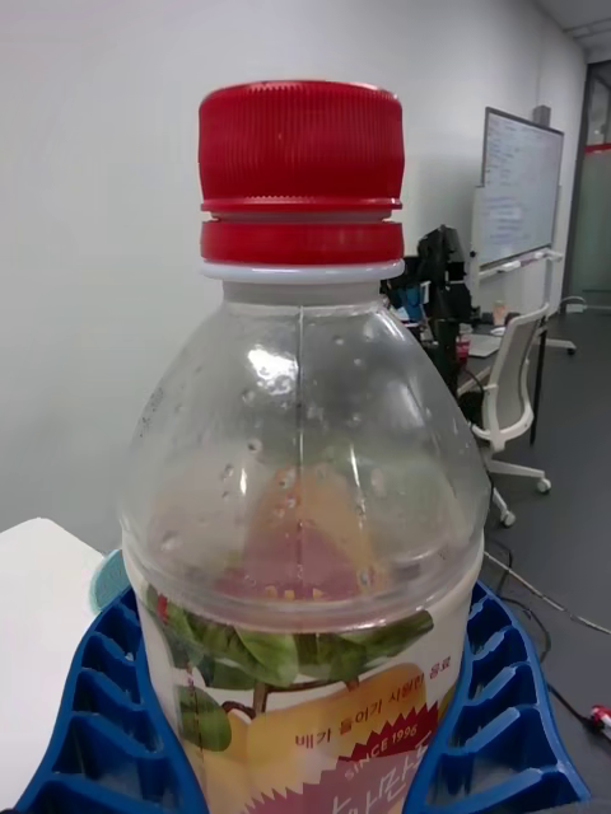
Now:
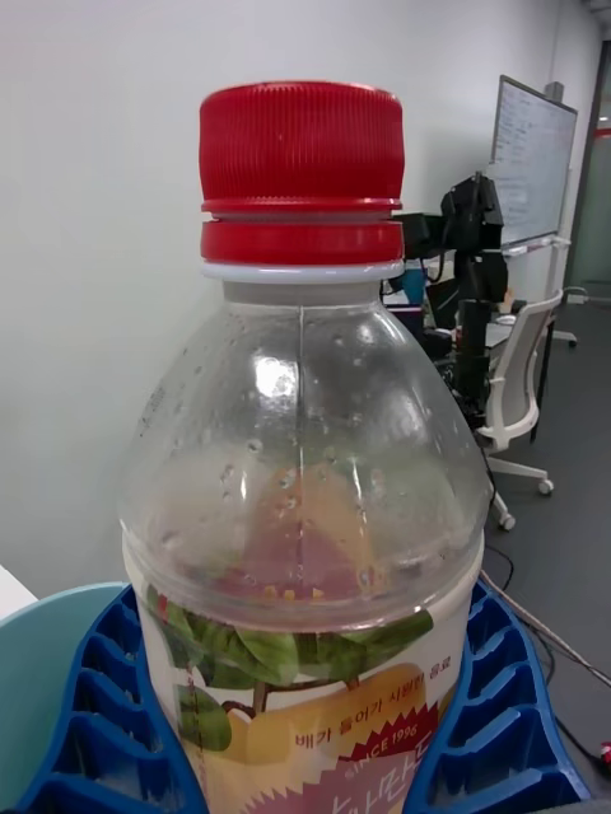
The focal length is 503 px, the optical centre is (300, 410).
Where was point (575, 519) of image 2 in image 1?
[571, 514]
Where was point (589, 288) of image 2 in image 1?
[588, 296]
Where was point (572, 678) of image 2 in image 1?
[566, 653]
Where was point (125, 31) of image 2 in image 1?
[153, 97]
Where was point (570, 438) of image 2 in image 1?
[568, 440]
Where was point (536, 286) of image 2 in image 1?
[533, 297]
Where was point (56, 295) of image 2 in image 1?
[97, 323]
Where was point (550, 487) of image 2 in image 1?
[548, 486]
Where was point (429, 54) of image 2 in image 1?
[419, 91]
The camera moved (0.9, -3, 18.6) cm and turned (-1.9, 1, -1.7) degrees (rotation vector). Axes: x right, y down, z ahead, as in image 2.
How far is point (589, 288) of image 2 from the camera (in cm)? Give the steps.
In image 1: (588, 296)
Lens distortion: small
Corrected for the turn = (588, 296) rotated by (1.9, -1, 1.7) degrees = (582, 288)
Shift in x = 582 - 589 = -7 px, too small to triangulate
Estimated depth ≈ 580.9 cm
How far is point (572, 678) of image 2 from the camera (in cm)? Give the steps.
In image 1: (566, 653)
Lens distortion: small
Corrected for the turn = (566, 653) rotated by (1.9, -1, 1.7) degrees = (544, 638)
Shift in y = 638 - 678 = -40 px
Pixels from centre = 638 - 410 = 228 px
Depth = (focal length × move down - pixels from centre × move ahead) / shift = (503 × (-3) - 228 × 18.6) / (-40) = (-1509 - 4240.8) / (-40) = -5749.8 / (-40) = 143.7 cm
